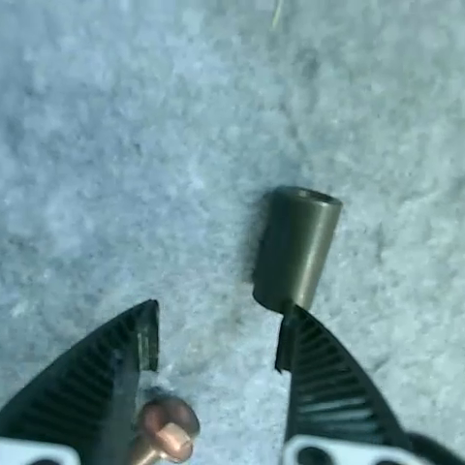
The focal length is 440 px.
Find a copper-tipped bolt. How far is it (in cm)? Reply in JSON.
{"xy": [170, 428], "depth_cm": 12.9}
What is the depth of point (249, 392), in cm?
13.7
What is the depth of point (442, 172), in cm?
12.3
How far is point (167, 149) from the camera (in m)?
0.11
